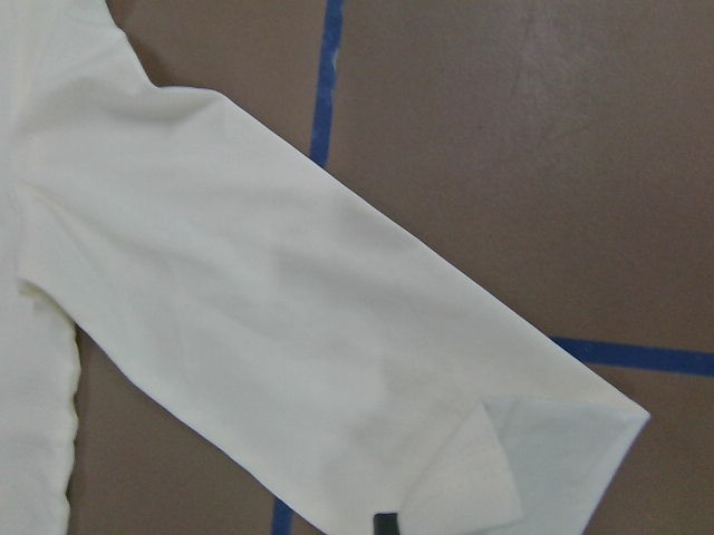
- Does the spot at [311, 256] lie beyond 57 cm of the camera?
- nope
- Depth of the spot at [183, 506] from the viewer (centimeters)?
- around 26.5 cm
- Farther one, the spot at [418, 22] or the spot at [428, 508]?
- the spot at [418, 22]
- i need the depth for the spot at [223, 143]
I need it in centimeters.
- around 27.7 cm
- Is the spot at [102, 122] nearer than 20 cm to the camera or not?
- nope
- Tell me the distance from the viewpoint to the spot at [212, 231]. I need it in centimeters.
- around 27.2 cm
